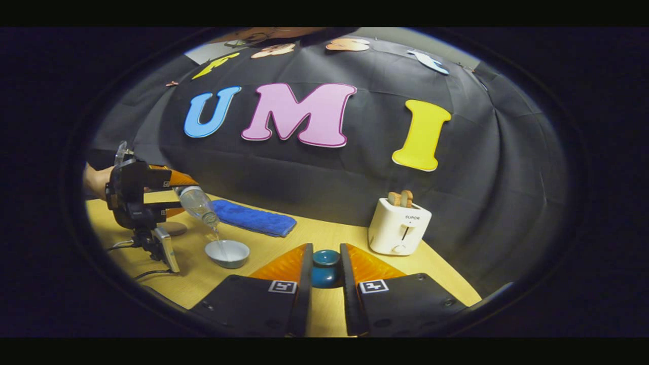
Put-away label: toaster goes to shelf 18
Operator: In the actual world, the surface at (284, 104) is how far from the folded blue towel seen at (253, 220) in centimetres? Roughly is fine. Return JSON.
Robot: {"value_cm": 45}
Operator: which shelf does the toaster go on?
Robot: shelf 18
Operator: How far does the camera sit from the surface at (408, 169) in centimetres? Roughly is fine. Return JSON.
Robot: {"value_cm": 45}
Operator: depth of the folded blue towel seen at (253, 220)
[centimetres] Roughly is fine. Return JSON.
Robot: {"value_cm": 42}
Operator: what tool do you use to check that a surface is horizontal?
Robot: a spirit level
Operator: Depth to the white toaster seen at (400, 231), please. [centimetres] Roughly is fine. Return JSON.
Robot: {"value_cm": 32}
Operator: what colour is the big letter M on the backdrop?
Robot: pink
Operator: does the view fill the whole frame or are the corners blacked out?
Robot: The corners are black around a rounded fisheye view.
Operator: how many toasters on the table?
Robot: There is one toaster.
